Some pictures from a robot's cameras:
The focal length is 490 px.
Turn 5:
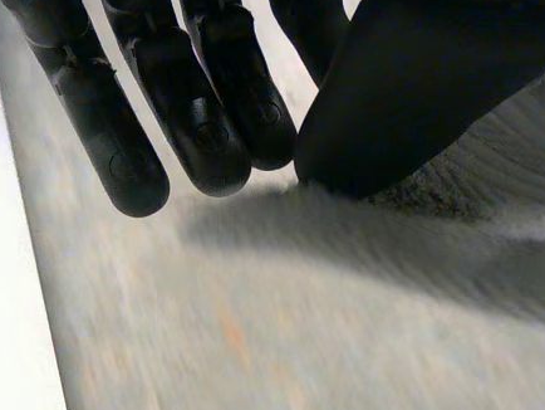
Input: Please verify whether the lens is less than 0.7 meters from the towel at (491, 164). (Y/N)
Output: Y.
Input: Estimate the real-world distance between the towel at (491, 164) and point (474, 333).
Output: 0.199 meters.
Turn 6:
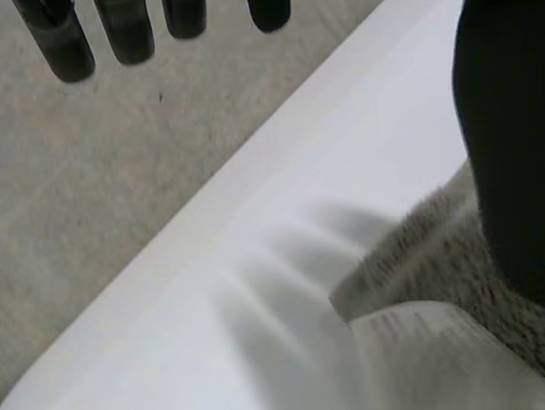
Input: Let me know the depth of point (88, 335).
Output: 0.462 meters.
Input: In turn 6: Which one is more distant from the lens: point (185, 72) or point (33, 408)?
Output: Point (185, 72).
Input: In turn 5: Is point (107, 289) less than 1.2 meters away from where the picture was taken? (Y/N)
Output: Y.
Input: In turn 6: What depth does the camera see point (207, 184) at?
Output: 0.544 meters.
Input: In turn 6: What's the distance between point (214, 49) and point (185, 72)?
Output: 0.041 meters.
